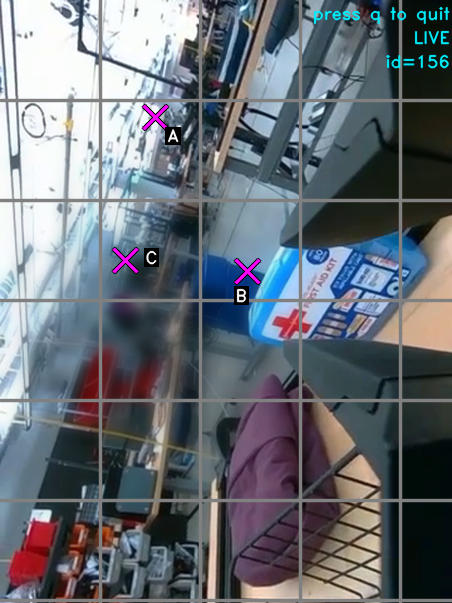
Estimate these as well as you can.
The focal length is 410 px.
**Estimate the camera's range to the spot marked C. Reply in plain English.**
Looking through the camera, the spot marked C is about 5.42m away.

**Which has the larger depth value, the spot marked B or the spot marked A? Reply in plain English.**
Between the spot marked B and the spot marked A, the more distant from the lens is the spot marked A.

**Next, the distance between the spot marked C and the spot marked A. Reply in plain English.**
The distance from the spot marked C to the spot marked A is 1.81m.

